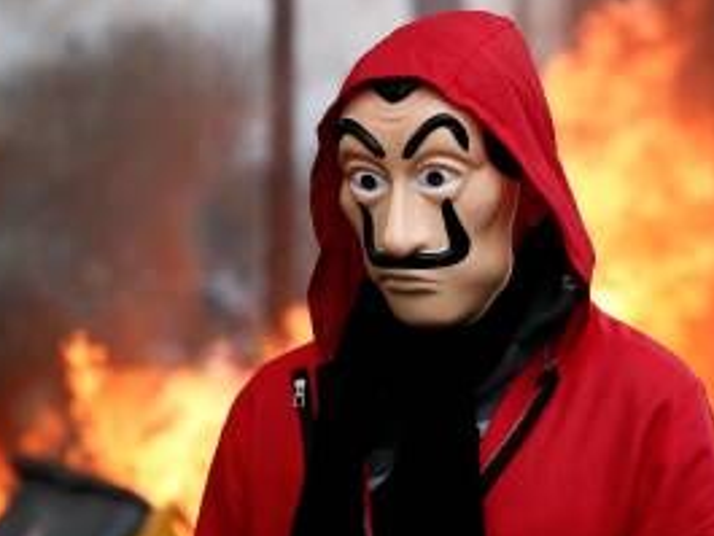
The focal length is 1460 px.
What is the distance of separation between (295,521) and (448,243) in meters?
0.44

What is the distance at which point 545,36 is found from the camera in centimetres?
1481

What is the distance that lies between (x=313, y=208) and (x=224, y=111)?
54.1 ft

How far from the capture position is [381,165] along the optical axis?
2076 millimetres

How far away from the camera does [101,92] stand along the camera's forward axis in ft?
59.5

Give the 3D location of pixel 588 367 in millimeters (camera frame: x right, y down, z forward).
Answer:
(321, 138, 2012)

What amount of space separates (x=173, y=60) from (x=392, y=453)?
15.8 metres

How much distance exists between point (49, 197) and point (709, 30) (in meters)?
10.2

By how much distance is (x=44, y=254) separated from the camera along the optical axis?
1783 cm

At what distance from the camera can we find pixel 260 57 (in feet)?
55.7

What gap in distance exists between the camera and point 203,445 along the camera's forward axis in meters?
9.03

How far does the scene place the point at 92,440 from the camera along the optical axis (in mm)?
9941

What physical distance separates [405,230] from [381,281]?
10 centimetres

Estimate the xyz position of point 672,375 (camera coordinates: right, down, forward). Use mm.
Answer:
(437, 149, 2008)

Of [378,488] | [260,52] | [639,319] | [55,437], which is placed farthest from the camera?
[260,52]

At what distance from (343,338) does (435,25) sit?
473 mm

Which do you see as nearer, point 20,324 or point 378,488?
point 378,488

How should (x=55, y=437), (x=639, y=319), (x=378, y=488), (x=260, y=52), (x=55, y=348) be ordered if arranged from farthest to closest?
(x=260, y=52) > (x=55, y=348) > (x=55, y=437) > (x=639, y=319) > (x=378, y=488)

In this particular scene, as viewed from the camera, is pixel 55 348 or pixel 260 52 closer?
pixel 55 348

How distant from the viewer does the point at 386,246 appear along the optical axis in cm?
202

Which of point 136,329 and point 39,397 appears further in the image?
point 136,329

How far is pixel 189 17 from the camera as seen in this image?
16450 millimetres

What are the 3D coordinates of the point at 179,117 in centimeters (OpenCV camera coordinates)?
(-228, -194, 1894)
